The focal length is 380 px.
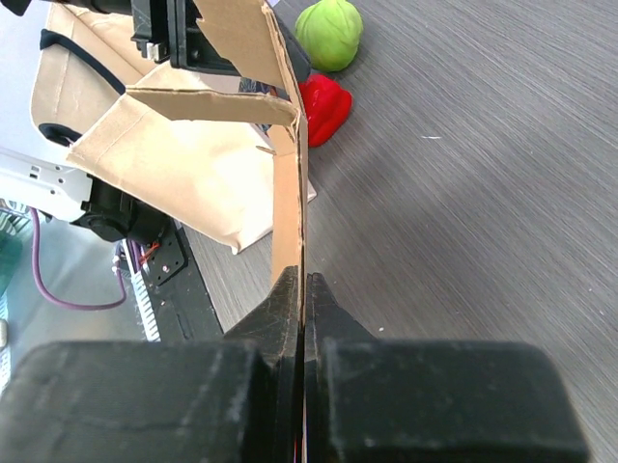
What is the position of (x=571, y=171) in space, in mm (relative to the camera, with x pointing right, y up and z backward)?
(266, 61, -382)

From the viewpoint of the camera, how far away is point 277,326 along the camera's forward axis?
8.7 centimetres

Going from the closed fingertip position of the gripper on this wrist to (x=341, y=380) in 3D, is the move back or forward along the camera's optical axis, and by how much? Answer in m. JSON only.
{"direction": "back", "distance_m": 0.115}

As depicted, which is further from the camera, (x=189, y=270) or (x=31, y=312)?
(x=31, y=312)

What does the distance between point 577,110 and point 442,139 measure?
5.44 inches

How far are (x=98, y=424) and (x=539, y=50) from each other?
0.542m

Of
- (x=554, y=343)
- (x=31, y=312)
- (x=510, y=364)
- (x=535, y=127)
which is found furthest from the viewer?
(x=31, y=312)

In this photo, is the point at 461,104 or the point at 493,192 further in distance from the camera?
the point at 461,104

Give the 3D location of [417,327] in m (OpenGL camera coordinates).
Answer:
(0.116, -0.104, -0.407)

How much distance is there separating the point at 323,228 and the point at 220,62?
287 mm

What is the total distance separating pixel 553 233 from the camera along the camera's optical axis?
373 mm

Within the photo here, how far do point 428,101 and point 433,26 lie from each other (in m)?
0.119

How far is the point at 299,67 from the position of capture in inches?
9.76

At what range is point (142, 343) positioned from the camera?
1.36 inches

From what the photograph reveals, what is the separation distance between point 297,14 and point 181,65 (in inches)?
19.47

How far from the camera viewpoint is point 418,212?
0.444 m

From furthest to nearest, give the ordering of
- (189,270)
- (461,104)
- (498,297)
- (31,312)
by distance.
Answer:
(31,312) → (189,270) → (461,104) → (498,297)

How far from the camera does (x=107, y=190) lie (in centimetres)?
52.3

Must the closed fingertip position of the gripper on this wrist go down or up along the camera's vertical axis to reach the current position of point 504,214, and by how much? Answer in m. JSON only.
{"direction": "up", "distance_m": 0.036}

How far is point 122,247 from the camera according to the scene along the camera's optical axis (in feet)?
2.200

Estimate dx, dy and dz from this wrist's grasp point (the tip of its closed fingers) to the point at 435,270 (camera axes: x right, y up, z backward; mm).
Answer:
(141, -25, -266)

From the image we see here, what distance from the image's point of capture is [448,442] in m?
0.029

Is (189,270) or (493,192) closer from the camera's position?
(493,192)

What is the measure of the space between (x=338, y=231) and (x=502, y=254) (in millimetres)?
191

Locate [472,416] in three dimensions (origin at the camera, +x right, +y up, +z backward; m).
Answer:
(0.013, -0.015, -0.030)

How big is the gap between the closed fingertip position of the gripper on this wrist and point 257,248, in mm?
394

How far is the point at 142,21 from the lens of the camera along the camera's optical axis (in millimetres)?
210
